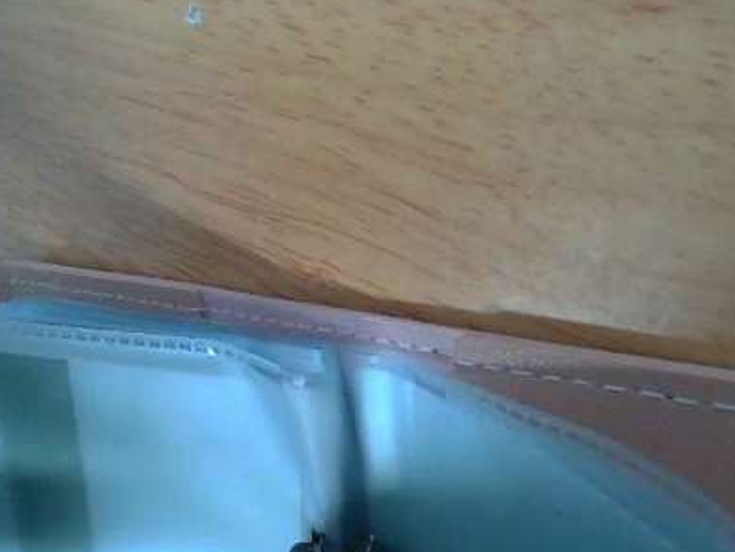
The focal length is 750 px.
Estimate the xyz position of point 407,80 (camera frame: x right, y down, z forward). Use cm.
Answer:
(0.4, -2.0, 7.8)

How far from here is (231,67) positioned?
3.66 inches

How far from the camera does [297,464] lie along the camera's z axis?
0.091 m

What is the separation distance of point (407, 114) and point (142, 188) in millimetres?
49

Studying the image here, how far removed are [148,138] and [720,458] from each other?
8.3cm

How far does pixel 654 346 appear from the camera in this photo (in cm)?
6.7

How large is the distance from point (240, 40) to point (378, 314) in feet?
0.122

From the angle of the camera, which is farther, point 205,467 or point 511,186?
point 205,467

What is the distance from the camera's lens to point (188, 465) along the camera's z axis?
3.97 inches

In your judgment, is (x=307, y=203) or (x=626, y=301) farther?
(x=307, y=203)

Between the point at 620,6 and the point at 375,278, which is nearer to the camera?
the point at 620,6

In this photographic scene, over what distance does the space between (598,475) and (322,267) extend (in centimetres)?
3.9

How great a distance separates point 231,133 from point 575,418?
0.055 metres

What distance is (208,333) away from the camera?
0.097m

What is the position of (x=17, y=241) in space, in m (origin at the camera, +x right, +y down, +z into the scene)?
(-0.067, -0.007, 0.139)

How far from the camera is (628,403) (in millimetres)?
69

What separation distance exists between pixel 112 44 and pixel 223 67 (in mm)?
24

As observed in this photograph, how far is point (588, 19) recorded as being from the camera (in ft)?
0.213

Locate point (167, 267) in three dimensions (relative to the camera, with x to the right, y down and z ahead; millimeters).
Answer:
(-30, -1, 110)

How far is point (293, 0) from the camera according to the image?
0.085m

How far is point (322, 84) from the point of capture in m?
0.084
